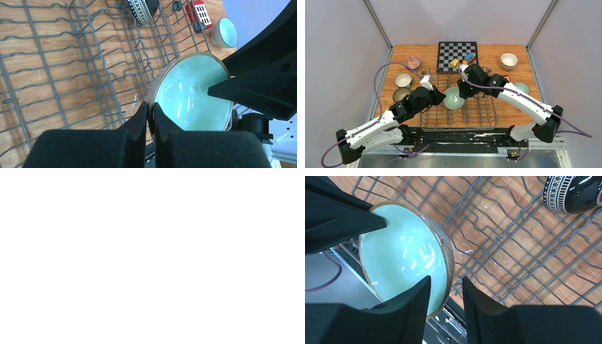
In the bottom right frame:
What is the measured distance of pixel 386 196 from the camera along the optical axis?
14.61 inches

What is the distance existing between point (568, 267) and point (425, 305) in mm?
311

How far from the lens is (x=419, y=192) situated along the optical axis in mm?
350

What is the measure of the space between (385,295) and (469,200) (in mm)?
250

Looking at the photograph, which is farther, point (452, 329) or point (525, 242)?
point (452, 329)

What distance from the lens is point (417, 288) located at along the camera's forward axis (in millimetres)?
105

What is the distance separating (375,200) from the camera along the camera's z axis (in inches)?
14.97

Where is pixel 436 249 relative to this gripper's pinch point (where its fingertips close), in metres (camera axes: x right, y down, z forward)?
(-0.011, -0.030, 0.007)

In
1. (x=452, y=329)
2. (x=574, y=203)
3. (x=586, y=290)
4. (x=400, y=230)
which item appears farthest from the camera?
(x=452, y=329)

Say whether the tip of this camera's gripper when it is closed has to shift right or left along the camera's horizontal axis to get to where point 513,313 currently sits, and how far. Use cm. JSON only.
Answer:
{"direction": "right", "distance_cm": 2.0}

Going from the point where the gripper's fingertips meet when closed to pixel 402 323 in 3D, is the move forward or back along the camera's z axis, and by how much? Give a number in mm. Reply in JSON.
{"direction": "back", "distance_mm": 84}

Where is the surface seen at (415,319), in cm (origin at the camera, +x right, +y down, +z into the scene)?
(-2.1, 3.6, 8.9)

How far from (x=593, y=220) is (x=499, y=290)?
0.224m

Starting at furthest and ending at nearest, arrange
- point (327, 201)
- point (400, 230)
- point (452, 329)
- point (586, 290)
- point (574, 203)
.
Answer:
point (452, 329), point (586, 290), point (574, 203), point (400, 230), point (327, 201)

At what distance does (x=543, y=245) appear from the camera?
0.308m

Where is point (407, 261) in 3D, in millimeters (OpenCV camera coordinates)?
(-53, 3, 180)

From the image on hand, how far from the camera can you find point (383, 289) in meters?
0.178

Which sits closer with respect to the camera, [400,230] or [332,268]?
[400,230]

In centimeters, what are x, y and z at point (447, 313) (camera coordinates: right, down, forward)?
(-1.1, 14.2, 39.0)

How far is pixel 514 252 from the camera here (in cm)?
32.5

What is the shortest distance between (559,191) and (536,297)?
214 millimetres

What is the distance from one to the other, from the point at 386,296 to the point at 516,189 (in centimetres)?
30.6

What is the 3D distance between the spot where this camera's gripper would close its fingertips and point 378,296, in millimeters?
89

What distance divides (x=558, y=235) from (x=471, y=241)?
0.564 ft

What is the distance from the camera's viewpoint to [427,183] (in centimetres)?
34.2

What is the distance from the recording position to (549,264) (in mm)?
312
